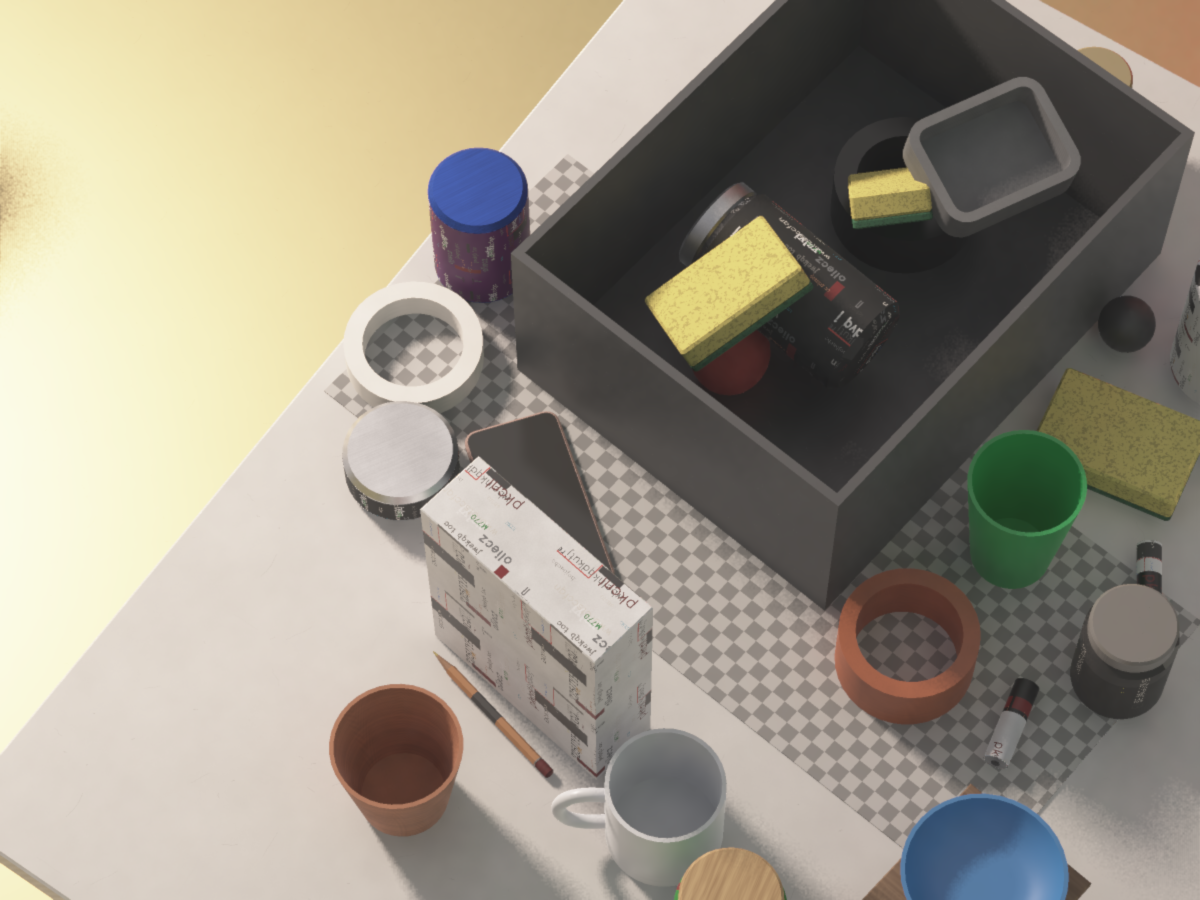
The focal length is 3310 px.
Between the cup near 397,756 and the can near 399,459, the distance is 22cm.
From the viewpoint of this photo, the tray near 992,156 is 243cm away.
The vector from the tray near 992,156 to point 874,189 has a length of 9cm.
The depth of the mug near 656,805 is 232cm.
The straight-line distance between the mug near 656,805 and point 679,366 is 35cm.
The estimated depth of the can near 399,459 from the camera is 241cm.
